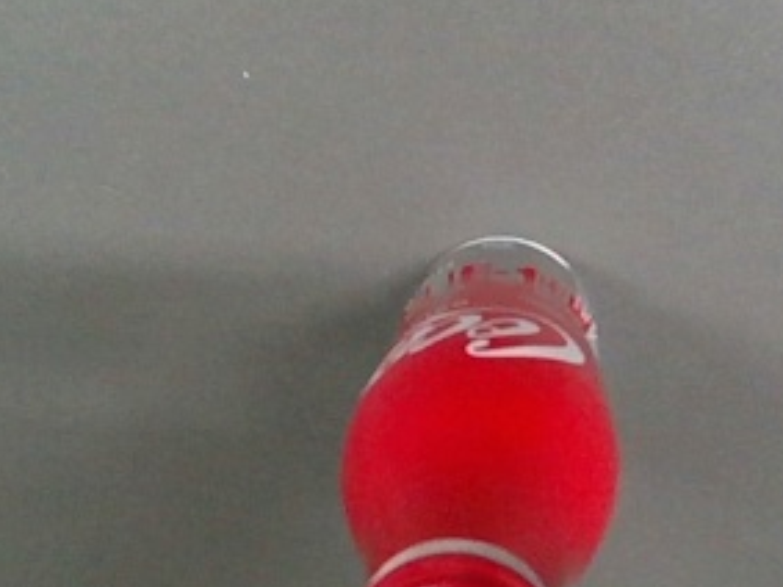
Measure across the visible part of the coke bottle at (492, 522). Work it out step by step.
Physical size ≈ 4.2 cm
Endpoints: (346, 508), (602, 534)
Size in pixels = √((602 − 346)² + (534 − 508)²) = 257 px
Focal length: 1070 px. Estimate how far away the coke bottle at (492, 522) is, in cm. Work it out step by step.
Depth = focal length × physical size ÷ size in pixels = 1070 × 4.2 ÷ 257 = 17.5 cm
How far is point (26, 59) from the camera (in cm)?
28.4
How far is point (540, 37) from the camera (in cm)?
28.3
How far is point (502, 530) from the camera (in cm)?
15.0
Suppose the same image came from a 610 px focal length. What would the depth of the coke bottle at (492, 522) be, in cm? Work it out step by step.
Depth = focal length × physical size ÷ size in pixels = 610 × 4.2 ÷ 257 = 10.0 cm
